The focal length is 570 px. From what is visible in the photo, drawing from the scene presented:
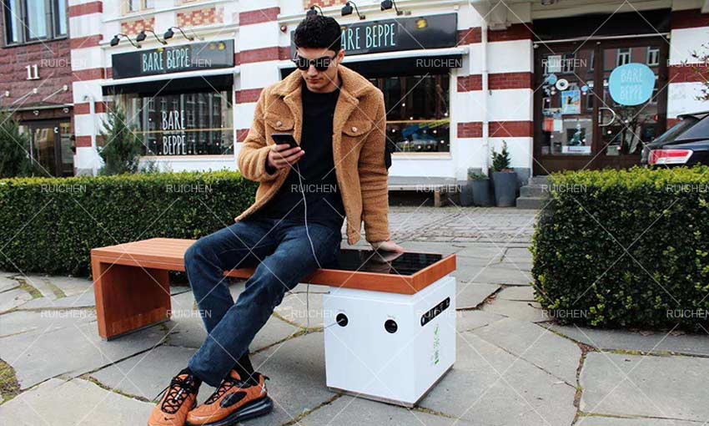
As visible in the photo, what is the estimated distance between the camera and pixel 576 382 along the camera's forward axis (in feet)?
9.26

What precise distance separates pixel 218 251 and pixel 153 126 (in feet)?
44.8

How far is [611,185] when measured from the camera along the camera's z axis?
11.3 feet

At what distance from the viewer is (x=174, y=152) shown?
49.2 feet

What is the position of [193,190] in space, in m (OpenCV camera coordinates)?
(-1.40, -0.19, 4.90)

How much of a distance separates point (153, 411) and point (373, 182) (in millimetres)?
1545

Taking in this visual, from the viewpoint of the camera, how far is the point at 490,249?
6.44 metres

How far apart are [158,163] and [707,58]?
12.1 metres

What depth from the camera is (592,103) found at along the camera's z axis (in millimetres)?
10844

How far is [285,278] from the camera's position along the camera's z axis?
2572mm

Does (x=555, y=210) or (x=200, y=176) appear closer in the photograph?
(x=555, y=210)

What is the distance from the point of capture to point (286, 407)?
2660 mm

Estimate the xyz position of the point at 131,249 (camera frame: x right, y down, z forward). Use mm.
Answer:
(-1412, 230, 3584)

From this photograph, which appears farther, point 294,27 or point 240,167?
point 294,27

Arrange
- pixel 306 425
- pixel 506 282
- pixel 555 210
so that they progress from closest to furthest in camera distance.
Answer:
pixel 306 425, pixel 555 210, pixel 506 282

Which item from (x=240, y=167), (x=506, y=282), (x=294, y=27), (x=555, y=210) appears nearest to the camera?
(x=240, y=167)

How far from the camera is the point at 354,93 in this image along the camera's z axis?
9.66 feet

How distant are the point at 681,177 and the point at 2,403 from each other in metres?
3.93

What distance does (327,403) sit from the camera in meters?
2.69

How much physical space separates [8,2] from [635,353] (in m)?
19.4

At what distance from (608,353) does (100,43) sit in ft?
50.7

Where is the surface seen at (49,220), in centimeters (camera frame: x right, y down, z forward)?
(-299, 8, 555)

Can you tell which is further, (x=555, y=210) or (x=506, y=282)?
(x=506, y=282)
